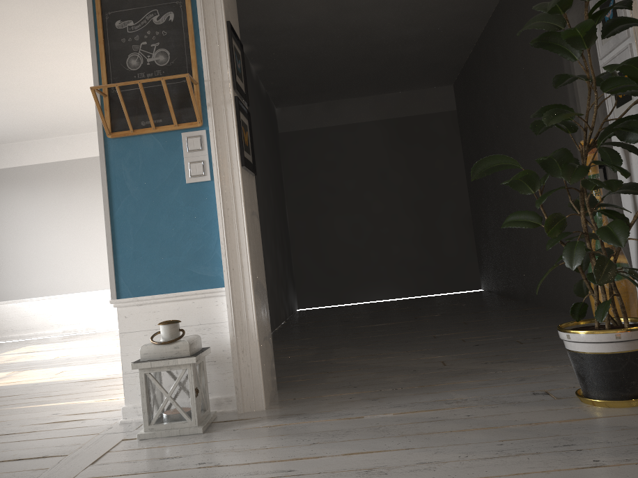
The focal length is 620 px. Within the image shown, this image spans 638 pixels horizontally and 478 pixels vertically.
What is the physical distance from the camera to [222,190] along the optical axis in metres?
3.00

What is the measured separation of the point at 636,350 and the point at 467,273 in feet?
21.6

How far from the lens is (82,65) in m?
6.37

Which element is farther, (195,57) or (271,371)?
(271,371)

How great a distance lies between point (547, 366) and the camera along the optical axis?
10.6 feet

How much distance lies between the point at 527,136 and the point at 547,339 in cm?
230

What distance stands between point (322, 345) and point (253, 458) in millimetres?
2727

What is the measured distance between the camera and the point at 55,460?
2508 mm

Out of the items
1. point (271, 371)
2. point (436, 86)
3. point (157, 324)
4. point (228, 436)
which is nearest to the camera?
point (228, 436)

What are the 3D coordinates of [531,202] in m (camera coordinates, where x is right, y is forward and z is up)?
(2.00, 5.83, 0.35)

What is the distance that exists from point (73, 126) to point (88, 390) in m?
5.78

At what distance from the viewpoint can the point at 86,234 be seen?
364 inches

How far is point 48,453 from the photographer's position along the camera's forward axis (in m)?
2.60

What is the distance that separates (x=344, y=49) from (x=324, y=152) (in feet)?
7.85

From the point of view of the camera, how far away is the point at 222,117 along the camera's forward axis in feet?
9.89

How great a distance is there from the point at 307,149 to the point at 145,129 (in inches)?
240

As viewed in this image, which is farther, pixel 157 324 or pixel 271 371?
pixel 271 371

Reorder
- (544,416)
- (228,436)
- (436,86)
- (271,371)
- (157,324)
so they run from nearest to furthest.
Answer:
(544,416)
(228,436)
(157,324)
(271,371)
(436,86)

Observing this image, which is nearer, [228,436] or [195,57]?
[228,436]

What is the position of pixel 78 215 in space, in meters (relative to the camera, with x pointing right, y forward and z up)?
(-3.64, 9.26, 0.36)

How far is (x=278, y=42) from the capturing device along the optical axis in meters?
6.39

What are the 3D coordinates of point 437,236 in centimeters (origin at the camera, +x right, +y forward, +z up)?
(171, 892, 3)

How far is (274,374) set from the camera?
3.36 m
